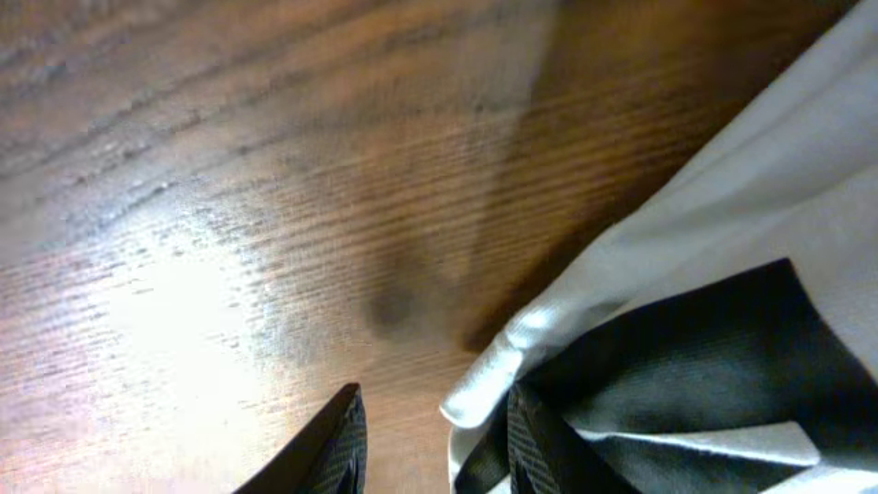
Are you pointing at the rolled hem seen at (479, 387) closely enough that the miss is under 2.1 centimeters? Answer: yep
